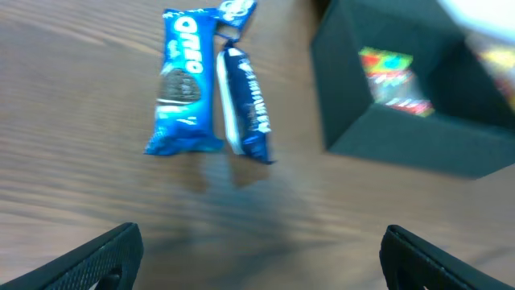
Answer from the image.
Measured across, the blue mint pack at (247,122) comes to 3.9 cm.
